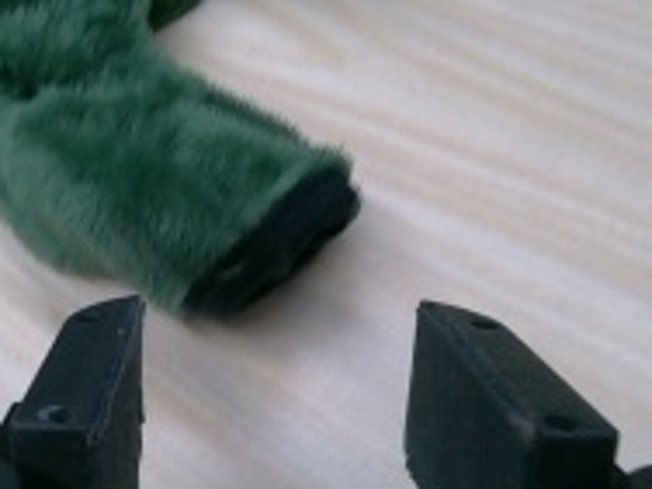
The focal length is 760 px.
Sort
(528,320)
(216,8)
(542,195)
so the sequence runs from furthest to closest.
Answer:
(216,8) → (542,195) → (528,320)

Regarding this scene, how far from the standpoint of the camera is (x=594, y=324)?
0.542 feet

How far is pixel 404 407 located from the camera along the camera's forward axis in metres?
0.15

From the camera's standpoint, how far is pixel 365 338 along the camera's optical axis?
0.16 m

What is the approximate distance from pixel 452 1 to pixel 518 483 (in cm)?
18.5

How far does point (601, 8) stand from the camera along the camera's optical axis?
229 millimetres

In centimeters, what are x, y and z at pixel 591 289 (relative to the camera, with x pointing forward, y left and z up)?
(17.1, -5.5, -1.0)

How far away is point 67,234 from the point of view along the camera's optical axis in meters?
0.16

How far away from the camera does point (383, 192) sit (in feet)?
0.61

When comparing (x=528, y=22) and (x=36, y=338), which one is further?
(x=528, y=22)

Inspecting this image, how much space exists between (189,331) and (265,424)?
2.8 cm

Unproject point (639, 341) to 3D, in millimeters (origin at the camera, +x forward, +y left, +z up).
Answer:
(163, -62, -20)

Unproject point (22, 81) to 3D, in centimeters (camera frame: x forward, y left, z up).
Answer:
(18.4, 7.6, 4.1)

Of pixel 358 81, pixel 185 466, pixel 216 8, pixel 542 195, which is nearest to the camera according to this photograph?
pixel 185 466

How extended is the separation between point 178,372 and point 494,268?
0.07 m

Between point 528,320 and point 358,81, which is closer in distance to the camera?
point 528,320

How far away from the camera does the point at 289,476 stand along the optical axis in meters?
0.14

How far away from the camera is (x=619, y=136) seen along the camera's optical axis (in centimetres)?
19.9

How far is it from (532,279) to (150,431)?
88mm

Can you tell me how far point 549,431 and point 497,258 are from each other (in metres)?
0.11

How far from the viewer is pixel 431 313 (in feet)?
0.32

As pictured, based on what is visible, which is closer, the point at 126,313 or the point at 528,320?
the point at 126,313

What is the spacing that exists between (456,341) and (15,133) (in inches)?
4.51
